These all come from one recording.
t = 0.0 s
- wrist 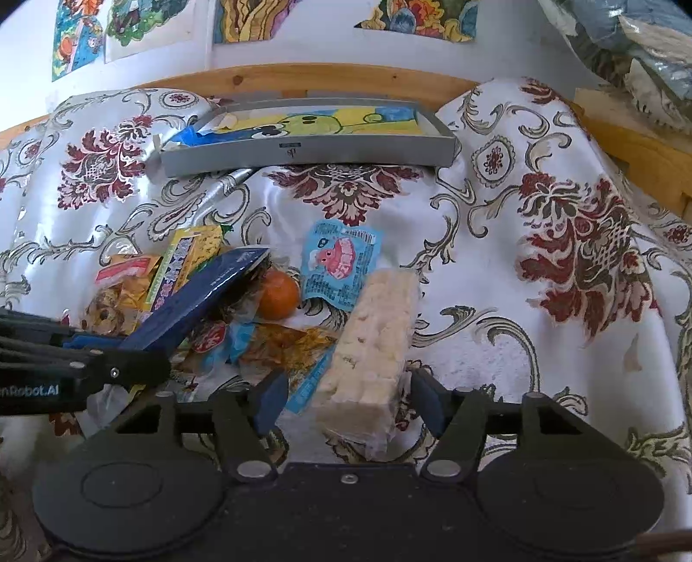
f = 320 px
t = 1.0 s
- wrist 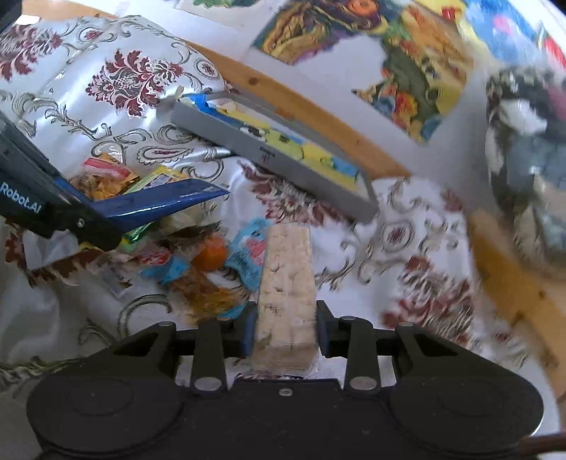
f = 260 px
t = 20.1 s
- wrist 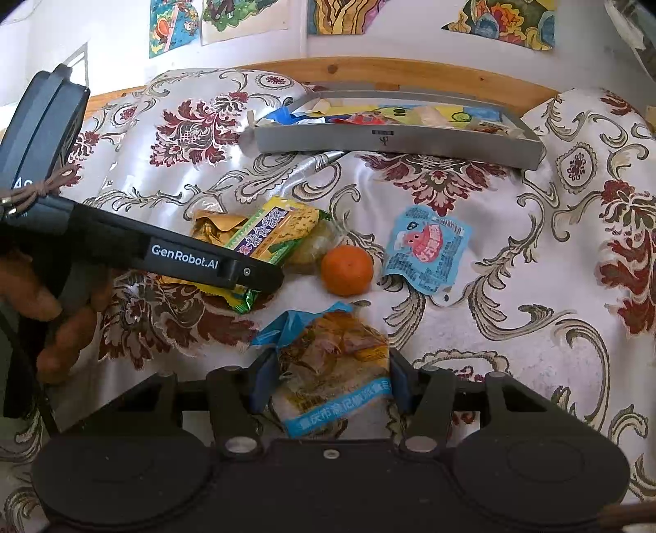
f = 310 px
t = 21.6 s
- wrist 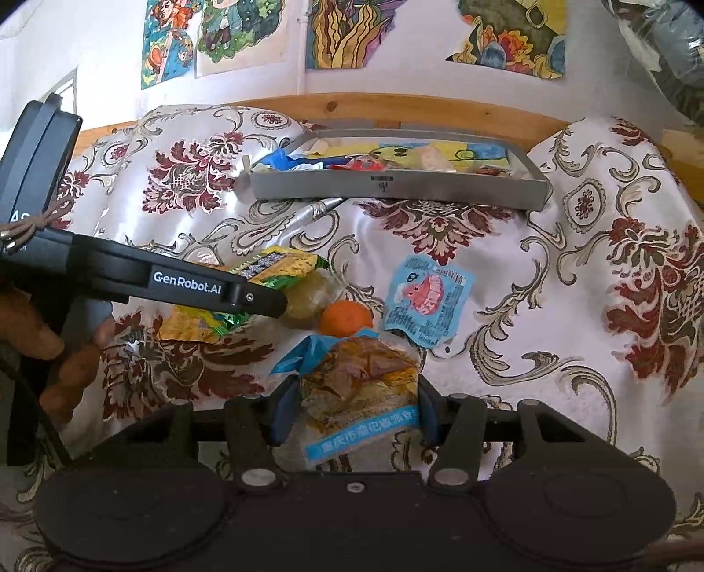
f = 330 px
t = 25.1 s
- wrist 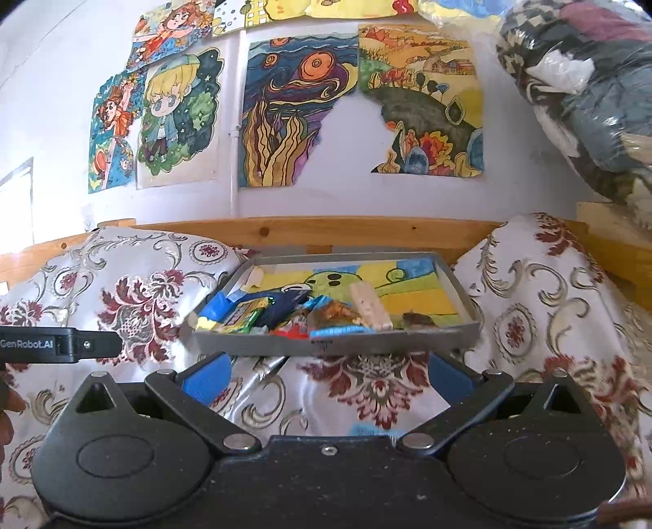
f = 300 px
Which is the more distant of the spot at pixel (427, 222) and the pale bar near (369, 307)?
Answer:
spot at pixel (427, 222)
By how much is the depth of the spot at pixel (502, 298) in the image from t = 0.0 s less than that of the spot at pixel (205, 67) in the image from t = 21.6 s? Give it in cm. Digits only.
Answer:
40.1
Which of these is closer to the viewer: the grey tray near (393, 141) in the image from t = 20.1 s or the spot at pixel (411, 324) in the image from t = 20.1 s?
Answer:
spot at pixel (411, 324) in the image from t = 20.1 s
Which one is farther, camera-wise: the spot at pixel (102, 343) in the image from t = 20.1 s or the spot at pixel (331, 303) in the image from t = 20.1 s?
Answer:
spot at pixel (331, 303) in the image from t = 20.1 s
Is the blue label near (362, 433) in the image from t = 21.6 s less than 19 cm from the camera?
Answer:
Yes
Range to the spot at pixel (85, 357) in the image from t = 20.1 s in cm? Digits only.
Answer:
13.4
